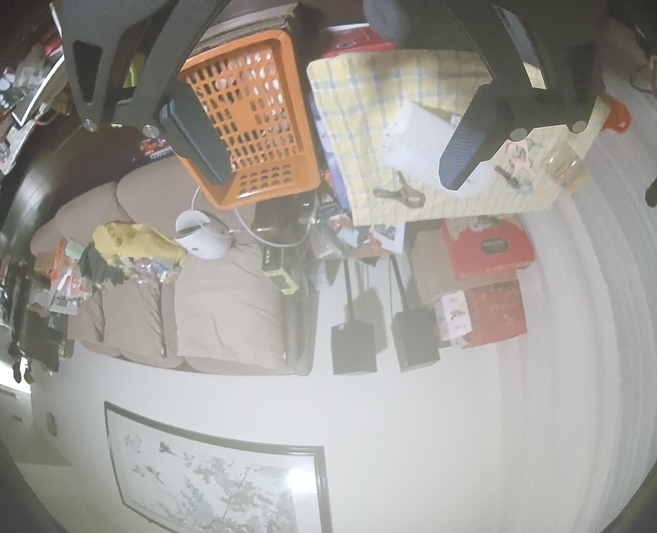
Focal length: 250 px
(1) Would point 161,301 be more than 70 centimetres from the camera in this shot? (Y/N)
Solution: Y
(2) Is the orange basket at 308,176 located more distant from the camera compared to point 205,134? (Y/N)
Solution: Y
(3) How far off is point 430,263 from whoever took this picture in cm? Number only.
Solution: 87.2
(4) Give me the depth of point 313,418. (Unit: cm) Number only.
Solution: 102.9
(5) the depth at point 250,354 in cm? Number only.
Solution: 95.3
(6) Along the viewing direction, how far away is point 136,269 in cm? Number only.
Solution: 82.5
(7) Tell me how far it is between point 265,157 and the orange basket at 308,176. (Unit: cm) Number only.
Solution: 10.7
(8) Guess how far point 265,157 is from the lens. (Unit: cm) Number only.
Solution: 50.1
